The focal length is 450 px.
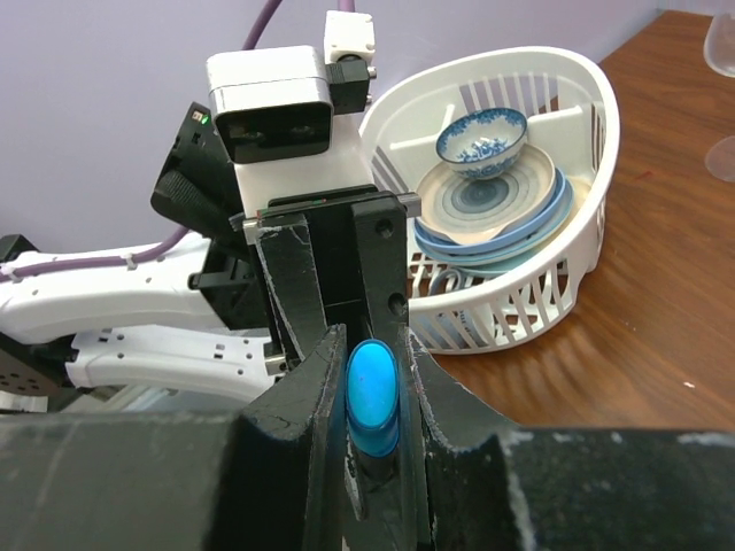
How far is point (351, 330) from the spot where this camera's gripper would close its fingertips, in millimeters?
70

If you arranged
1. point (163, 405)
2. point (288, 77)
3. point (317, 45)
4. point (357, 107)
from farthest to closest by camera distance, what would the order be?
point (163, 405)
point (317, 45)
point (357, 107)
point (288, 77)

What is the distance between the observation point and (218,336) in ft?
1.469

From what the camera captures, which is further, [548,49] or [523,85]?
[523,85]

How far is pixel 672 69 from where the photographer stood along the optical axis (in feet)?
2.144

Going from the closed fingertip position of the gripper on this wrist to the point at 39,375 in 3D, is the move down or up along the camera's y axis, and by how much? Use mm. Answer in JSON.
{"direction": "down", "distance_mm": 64}

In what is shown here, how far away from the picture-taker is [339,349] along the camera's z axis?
0.391 feet

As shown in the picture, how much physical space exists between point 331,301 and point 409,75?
55.7 centimetres

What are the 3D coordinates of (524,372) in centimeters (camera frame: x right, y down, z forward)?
(16.4, 10.0, 50.2)

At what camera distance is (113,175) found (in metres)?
0.580

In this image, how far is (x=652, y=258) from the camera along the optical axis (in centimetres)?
50.7

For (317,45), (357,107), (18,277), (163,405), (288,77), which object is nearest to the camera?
(288,77)

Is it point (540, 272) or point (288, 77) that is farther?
point (540, 272)

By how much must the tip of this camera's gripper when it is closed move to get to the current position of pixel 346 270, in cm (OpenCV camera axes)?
(-1.3, -2.4, 5.8)

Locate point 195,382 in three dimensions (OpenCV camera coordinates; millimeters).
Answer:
(-174, 97, 434)

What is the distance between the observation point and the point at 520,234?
0.502m

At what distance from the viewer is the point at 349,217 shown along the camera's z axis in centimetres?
19.4

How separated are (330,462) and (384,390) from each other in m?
0.052

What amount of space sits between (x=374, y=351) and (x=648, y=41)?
2.727ft

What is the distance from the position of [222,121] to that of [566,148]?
533 mm

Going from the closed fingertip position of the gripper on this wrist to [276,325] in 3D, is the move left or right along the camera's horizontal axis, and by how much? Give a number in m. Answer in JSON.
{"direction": "left", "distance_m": 0.049}

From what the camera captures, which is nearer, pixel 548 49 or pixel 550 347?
pixel 550 347

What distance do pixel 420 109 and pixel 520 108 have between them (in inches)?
5.67

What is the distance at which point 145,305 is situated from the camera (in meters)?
0.335

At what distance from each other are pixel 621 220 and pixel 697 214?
0.078m

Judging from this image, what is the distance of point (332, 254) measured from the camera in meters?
0.202

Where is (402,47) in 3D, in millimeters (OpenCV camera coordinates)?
(37, -334, 637)
